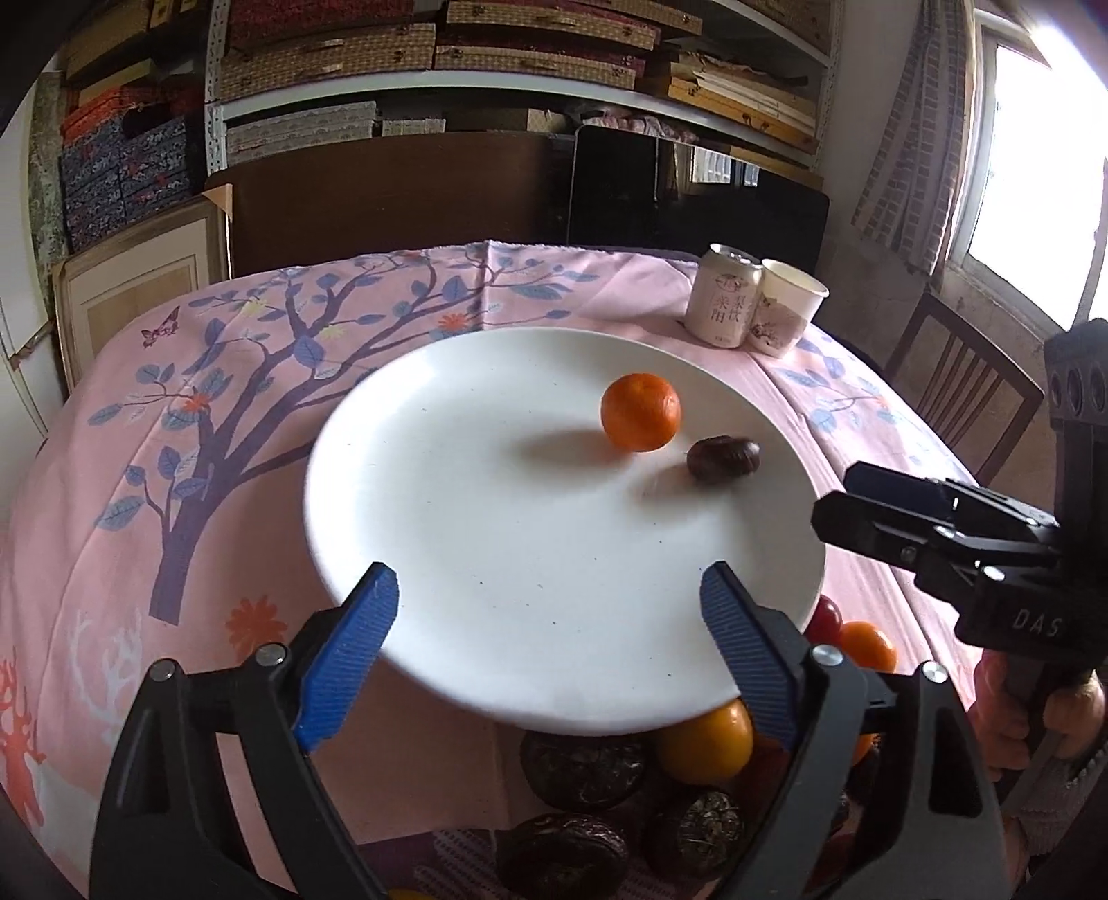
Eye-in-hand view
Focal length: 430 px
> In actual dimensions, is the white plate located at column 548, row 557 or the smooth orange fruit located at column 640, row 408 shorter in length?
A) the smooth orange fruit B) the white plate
A
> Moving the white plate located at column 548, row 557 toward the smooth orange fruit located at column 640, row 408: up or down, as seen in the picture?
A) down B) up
B
